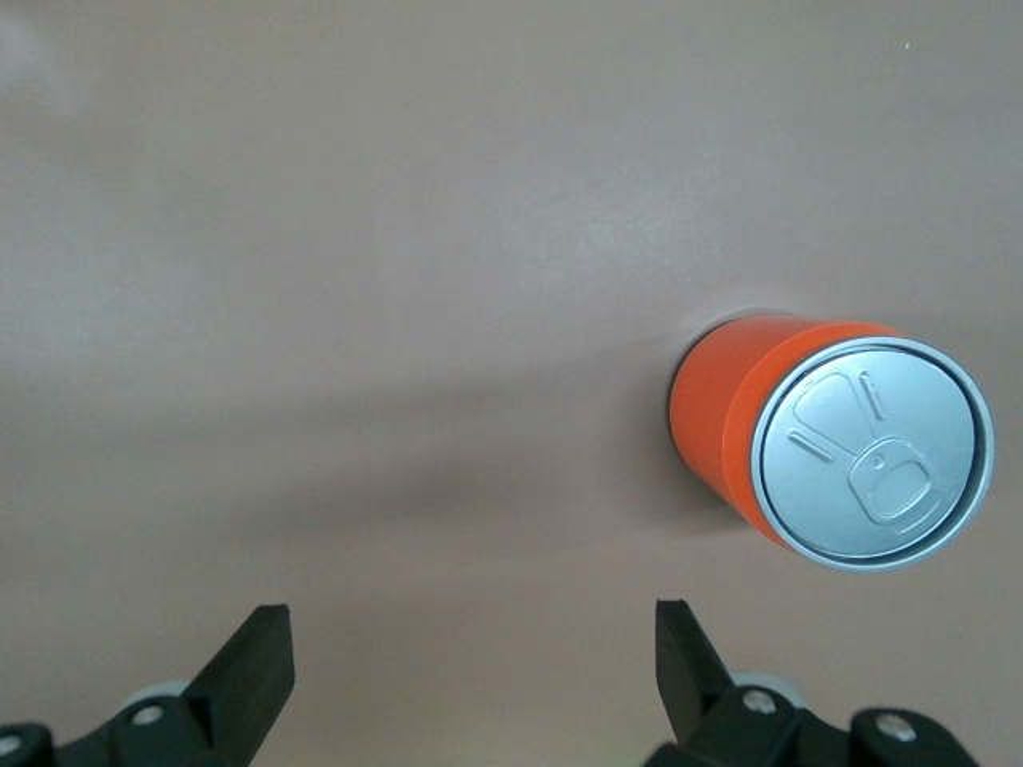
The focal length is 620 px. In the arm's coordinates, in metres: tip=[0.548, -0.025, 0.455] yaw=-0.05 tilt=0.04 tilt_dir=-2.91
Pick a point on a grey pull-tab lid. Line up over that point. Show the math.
Grey pull-tab lid: at (871, 456)
Where the gripper would land: (517, 386)
Error right in the picture ≈ 0.247 m
Error up in the picture ≈ -0.024 m
Picture right, in the arm's axes = (cos(yaw), sin(yaw)) = (cos(-0.05), sin(-0.05)) = (0.999, -0.050)
Picture up, in the arm's axes = (-sin(yaw), cos(yaw)) = (0.050, 0.999)
Move = error right × picture right + error up × picture up = 0.247 × (0.999, -0.050) + (-0.024) × (0.050, 0.999) = (0.246, -0.036) m
Target = tip + move = (0.548, -0.025) + (0.246, -0.036) = (0.794, -0.061) m
Length of the move = √(0.246² + (-0.036)²) = 0.249 m
Lined up before moving (within 0.02 m)? 0.249 ≥ 0.02, so no
